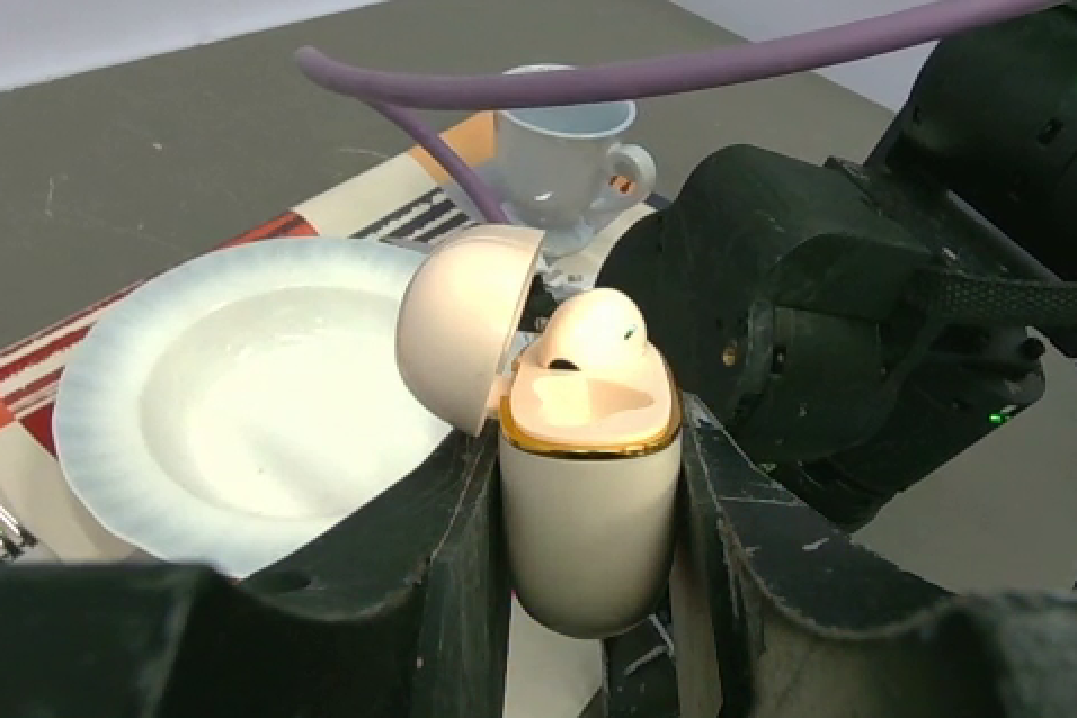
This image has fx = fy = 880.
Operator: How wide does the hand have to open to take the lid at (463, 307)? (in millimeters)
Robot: 14 mm.
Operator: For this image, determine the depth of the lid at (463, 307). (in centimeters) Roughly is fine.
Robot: 10 cm.
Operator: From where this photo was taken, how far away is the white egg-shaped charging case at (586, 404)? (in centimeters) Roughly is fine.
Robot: 11 cm.
